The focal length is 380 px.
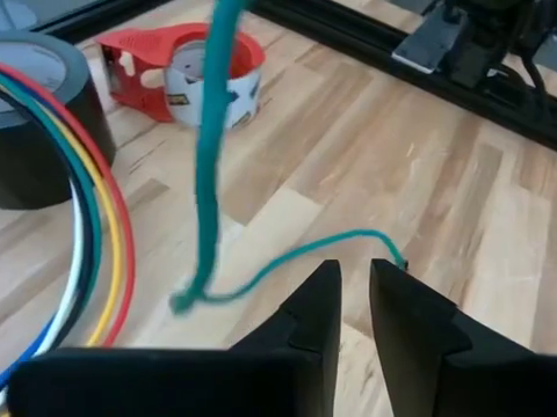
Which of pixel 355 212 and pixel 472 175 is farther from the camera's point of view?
pixel 472 175

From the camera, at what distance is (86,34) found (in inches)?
16.19

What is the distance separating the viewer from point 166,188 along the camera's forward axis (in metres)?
0.303

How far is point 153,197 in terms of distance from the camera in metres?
0.296

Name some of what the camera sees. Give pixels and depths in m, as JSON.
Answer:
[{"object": "grey tape roll", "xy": [6, 132], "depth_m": 0.226}, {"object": "red tape dispenser", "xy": [173, 71], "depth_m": 0.306}]

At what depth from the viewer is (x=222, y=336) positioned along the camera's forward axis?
0.774 ft

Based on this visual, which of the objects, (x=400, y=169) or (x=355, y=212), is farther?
(x=400, y=169)

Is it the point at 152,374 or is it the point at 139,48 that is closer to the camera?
the point at 152,374

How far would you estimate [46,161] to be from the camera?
0.253 metres

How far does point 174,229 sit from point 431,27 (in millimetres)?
414

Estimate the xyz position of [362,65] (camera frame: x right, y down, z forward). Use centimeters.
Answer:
(10.0, -17.0, 44.0)

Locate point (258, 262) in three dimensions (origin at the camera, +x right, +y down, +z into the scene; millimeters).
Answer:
(-14, 39, 270)

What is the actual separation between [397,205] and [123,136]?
0.242m

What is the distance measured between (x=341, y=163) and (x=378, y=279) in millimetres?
258

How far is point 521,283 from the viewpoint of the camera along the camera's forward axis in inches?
10.98

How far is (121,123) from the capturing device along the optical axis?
341mm

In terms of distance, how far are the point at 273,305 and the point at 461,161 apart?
23.9 cm

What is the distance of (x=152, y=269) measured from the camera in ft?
0.852
